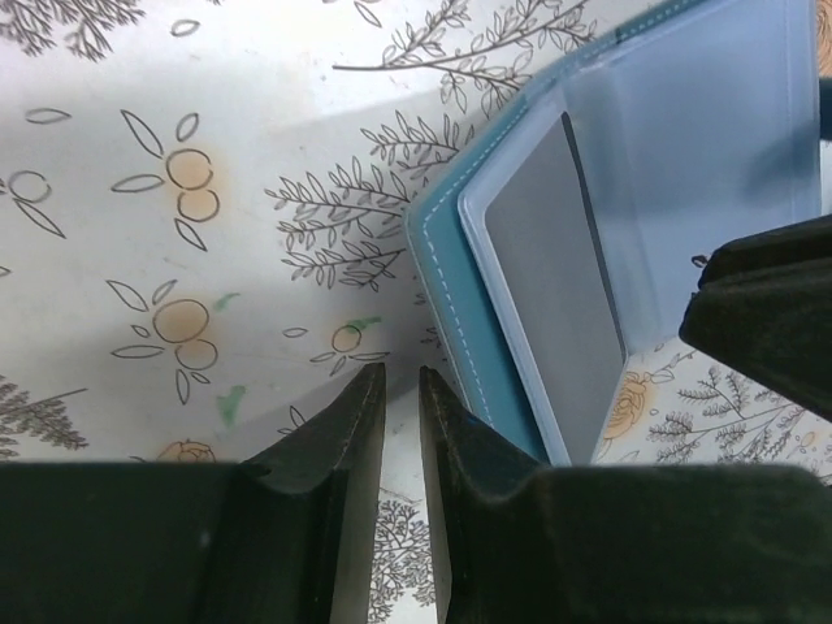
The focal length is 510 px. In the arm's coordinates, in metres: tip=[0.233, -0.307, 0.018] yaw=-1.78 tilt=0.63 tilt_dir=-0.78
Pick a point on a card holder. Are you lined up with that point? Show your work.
Card holder: pixel (689, 104)
Where the gripper would land if lowered straight down: (394, 372)
Offset right in the image ≈ 0.082 m
Offset up in the image ≈ 0.077 m
Image right, in the arm's axes = (cos(yaw), sin(yaw)) = (cos(-1.78), sin(-1.78)) = (-0.208, -0.978)
Image up, in the arm's axes = (-sin(yaw), cos(yaw)) = (0.978, -0.208)
Move = offset right × image right + offset up × image up = 0.082 × (-0.208, -0.978) + 0.077 × (0.978, -0.208) = (0.058, -0.096) m
New position = tip + move = (0.233, -0.307) + (0.058, -0.096) = (0.291, -0.403) m
Distance to move = √(0.058² + (-0.096)²) = 0.112 m
Lined up (within 0.02 m)? 0.112 ≥ 0.02, so no
